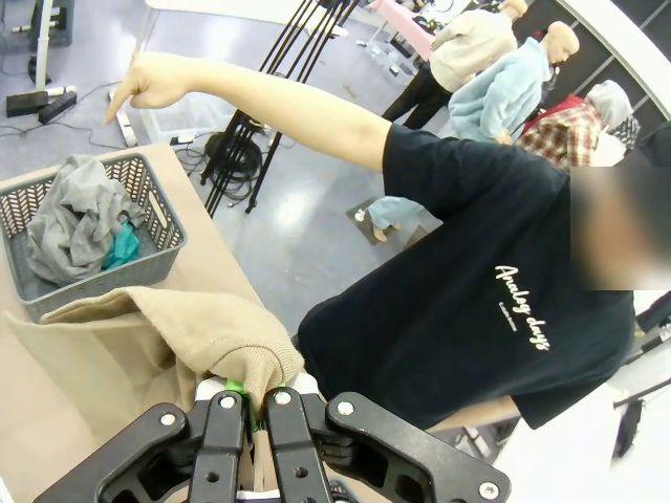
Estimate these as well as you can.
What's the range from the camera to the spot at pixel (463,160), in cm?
42.3 cm

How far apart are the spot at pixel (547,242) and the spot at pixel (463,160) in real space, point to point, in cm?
13.7 cm

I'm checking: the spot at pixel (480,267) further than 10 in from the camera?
yes

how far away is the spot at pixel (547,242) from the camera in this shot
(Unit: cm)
38.4 cm

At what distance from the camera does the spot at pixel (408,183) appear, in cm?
44.2 cm

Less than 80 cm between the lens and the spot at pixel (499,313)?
yes

